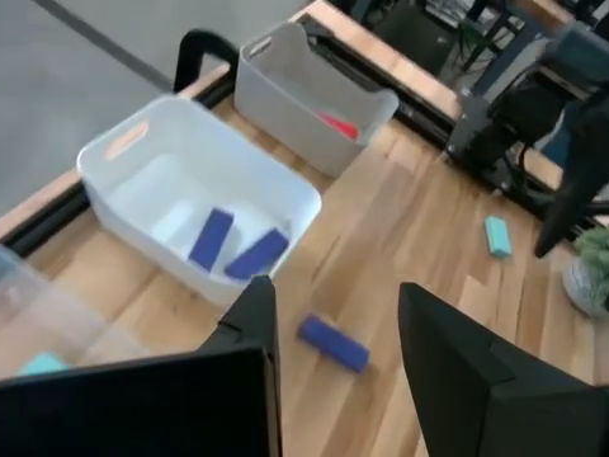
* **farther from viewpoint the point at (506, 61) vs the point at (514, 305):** The point at (506, 61)
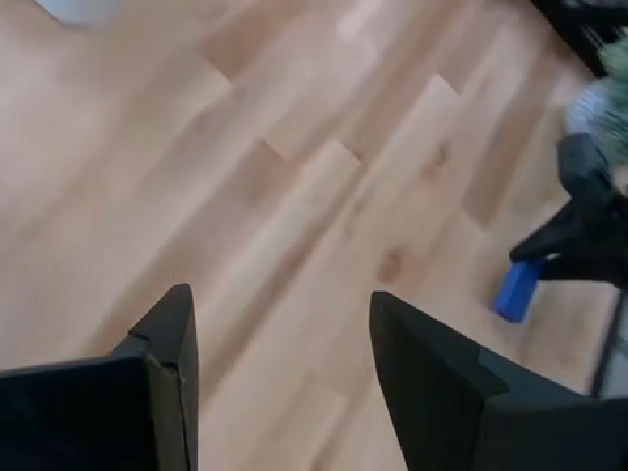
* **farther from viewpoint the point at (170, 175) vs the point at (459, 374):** The point at (170, 175)
